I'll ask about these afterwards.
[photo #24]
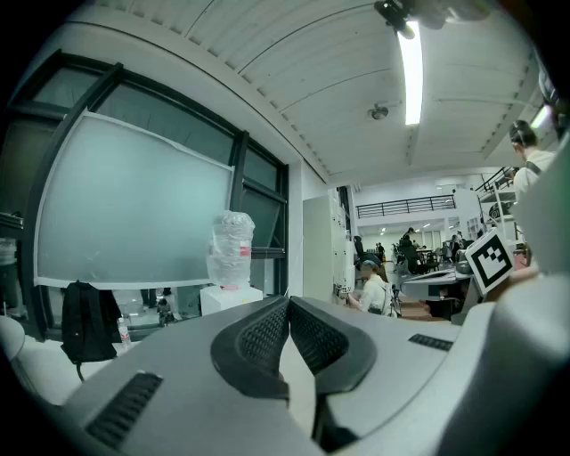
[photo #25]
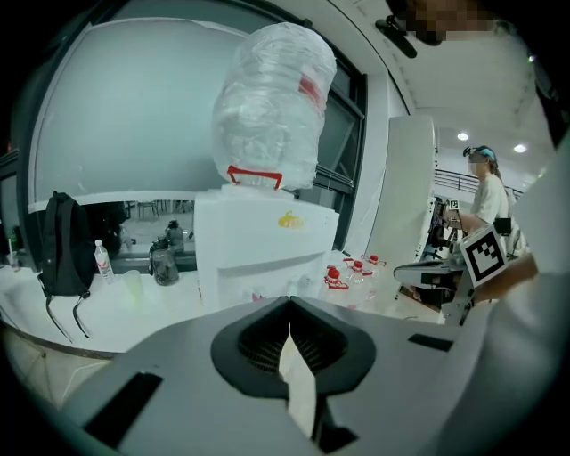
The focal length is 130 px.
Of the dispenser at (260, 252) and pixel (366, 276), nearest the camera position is the dispenser at (260, 252).
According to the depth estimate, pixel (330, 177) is 1.1 metres from the camera.
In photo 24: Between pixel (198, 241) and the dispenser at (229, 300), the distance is 0.7 metres.
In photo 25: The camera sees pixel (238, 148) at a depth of 0.2 metres.
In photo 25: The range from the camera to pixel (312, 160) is 0.3 metres.
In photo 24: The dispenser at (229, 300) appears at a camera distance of 0.6 metres.
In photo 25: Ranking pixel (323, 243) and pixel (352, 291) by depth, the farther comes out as pixel (352, 291).
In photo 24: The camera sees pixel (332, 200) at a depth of 1.8 metres.
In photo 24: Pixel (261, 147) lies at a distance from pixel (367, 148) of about 1.9 metres.
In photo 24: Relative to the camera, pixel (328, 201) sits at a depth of 1.7 metres.
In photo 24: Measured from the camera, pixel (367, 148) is 2.0 metres away.
